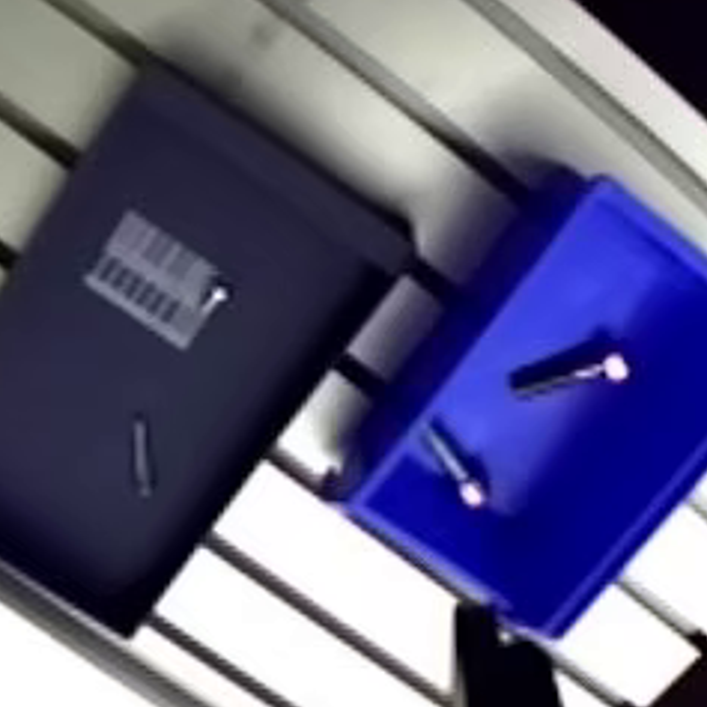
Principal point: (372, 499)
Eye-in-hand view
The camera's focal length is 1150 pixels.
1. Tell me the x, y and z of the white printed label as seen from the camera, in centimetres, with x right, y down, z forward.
(-8.9, -9.0, 44.7)
